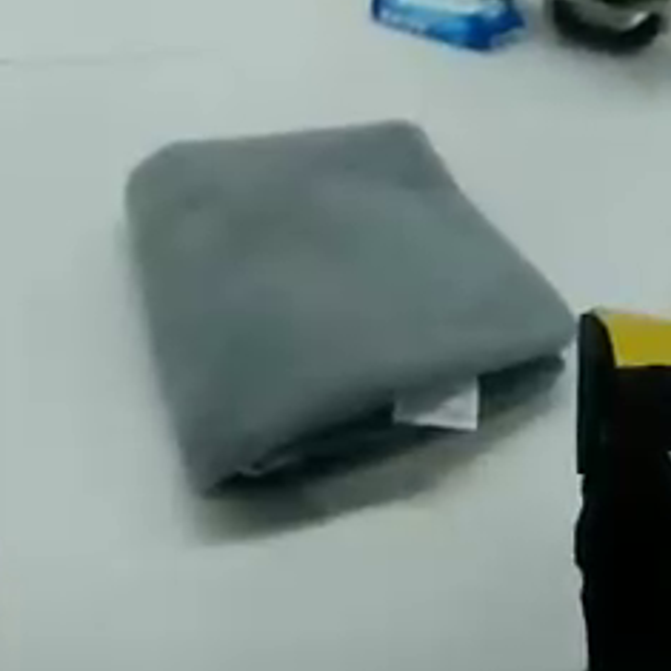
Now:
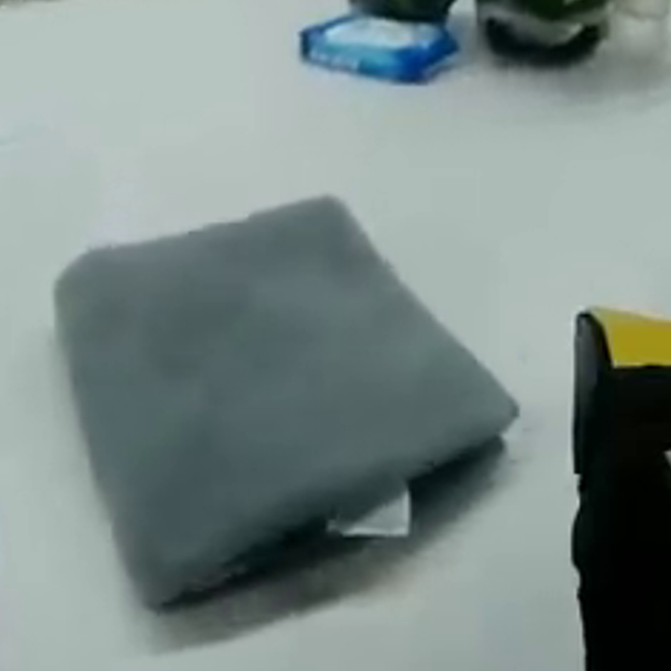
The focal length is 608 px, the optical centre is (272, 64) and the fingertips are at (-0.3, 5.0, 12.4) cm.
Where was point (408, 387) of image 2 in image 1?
[477, 294]
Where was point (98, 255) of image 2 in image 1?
[174, 150]
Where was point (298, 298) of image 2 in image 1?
[371, 204]
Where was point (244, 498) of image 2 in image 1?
[306, 385]
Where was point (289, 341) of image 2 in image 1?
[361, 242]
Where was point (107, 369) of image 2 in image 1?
[176, 253]
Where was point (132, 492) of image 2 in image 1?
[192, 374]
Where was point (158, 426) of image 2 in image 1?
[224, 309]
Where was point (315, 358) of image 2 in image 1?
[386, 259]
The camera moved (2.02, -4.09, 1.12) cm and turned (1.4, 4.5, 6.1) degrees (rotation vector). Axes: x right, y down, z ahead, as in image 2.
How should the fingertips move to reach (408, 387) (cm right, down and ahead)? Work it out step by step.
Same point in image 1: (477, 294)
Lens distortion: too large to triangulate
Estimated depth ≈ 22.3 cm
Right of the camera ≈ 5.7 cm
Down from the camera ≈ 13.4 cm
Offset = (right, down, depth) - fingertips = (5.7, 13.4, 22.3) - (-0.3, 5.0, 12.4) = (6.0, 8.4, 9.9) cm
Would the fingertips close on that exact spot? no
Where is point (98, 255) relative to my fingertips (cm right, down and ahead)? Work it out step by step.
Same point in image 1: (174, 150)
Lens distortion: too large to triangulate
Estimated depth ≈ 29.5 cm
Right of the camera ≈ -9.0 cm
Down from the camera ≈ 9.9 cm
Offset = (right, down, depth) - fingertips = (-9.0, 9.9, 29.5) - (-0.3, 5.0, 12.4) = (-8.7, 4.9, 17.1) cm
Would the fingertips close on that exact spot? no
